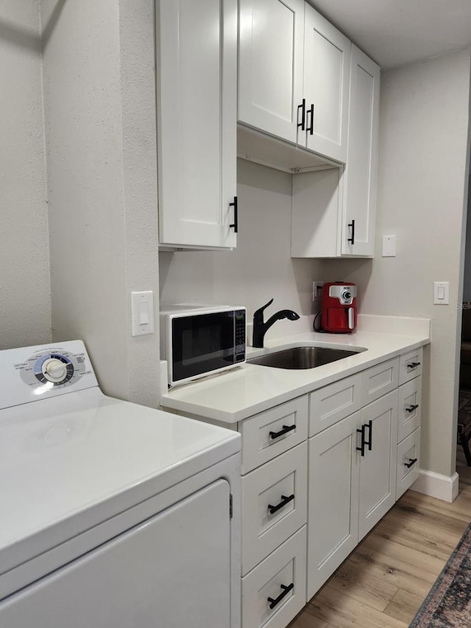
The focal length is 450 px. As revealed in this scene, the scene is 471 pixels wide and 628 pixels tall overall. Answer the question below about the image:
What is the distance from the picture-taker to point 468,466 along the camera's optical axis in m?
2.98

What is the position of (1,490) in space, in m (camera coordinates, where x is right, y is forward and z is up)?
(-0.39, 0.75, -0.29)

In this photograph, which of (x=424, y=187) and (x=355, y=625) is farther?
(x=424, y=187)

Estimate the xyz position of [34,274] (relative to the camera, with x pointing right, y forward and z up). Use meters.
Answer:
(-0.67, 1.49, 0.13)

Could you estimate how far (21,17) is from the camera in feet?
4.57

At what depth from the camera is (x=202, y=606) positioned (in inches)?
36.9

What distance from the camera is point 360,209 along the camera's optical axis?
8.23 feet

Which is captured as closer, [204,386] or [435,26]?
[204,386]

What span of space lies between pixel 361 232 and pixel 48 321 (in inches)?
69.4

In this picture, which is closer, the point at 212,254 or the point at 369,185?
the point at 212,254

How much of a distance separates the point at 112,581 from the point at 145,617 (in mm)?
123

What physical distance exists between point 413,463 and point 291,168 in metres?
1.76

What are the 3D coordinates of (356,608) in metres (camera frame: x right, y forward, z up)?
(0.46, 1.72, -1.11)

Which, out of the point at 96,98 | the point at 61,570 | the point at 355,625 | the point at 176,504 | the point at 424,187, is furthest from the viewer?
the point at 424,187

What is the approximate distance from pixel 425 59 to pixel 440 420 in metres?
2.03

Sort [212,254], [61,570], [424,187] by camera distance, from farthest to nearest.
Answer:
1. [424,187]
2. [212,254]
3. [61,570]

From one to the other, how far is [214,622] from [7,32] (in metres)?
1.71

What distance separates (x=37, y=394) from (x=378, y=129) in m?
2.35

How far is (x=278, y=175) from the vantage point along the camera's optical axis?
95.1 inches

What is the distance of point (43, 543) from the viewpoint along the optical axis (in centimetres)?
65

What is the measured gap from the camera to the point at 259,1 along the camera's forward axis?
1.65m

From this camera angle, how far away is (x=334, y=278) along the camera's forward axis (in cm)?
290

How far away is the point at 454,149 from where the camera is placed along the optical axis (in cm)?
242
